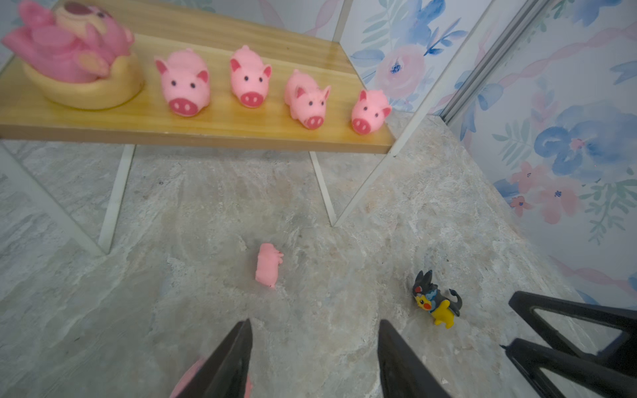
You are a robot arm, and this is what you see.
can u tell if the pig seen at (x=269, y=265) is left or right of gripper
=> Left, that's it.
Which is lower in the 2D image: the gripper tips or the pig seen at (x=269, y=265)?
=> In the 2D image, the gripper tips appear lower than the pig seen at (x=269, y=265).
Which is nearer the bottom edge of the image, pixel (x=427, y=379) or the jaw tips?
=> Pixel (x=427, y=379) is closer to the bottom edge than the jaw tips.
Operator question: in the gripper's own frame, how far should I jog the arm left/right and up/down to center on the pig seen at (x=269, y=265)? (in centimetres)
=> Move 5.2 centimetres to the left and 8.9 centimetres down.
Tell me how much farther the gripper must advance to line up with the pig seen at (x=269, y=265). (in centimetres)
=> The pig seen at (x=269, y=265): 13.7 centimetres.
